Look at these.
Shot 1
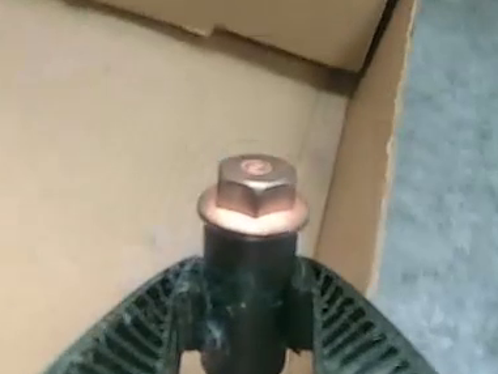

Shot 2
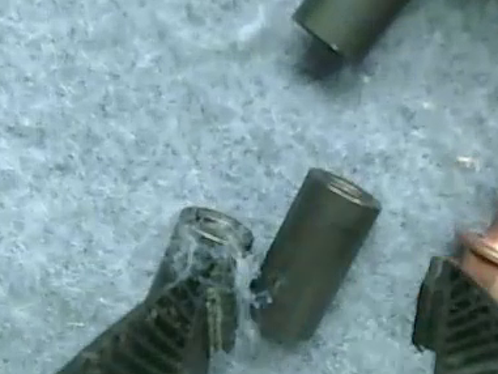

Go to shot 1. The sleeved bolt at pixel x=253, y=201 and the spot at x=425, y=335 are eighty-one millimetres apart.
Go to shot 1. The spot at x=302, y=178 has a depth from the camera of one hundred seventy-eight millimetres.
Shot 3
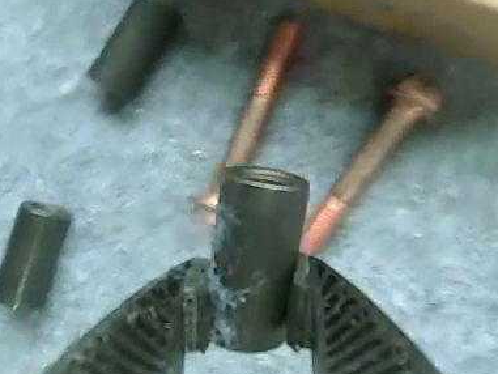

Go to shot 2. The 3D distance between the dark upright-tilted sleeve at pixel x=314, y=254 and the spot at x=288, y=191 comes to twenty-one millimetres.
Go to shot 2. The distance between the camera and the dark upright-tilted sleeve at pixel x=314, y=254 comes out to one hundred twenty-two millimetres.
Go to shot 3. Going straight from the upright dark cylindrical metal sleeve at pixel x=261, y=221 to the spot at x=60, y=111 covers one hundred thirty-nine millimetres.
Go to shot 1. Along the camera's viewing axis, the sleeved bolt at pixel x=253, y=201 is one hundred two millimetres out.
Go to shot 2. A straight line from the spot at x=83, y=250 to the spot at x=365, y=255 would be seventy-one millimetres long.
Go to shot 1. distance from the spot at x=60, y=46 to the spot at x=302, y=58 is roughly eighty millimetres
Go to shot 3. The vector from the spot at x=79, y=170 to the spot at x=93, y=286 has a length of forty-two millimetres.
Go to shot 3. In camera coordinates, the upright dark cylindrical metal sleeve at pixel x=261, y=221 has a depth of one hundred nine millimetres.
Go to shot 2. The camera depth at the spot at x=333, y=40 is one hundred fifteen millimetres.
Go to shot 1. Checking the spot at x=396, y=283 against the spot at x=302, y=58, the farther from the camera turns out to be the spot at x=302, y=58.
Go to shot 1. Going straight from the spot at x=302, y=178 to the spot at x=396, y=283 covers forty-one millimetres.
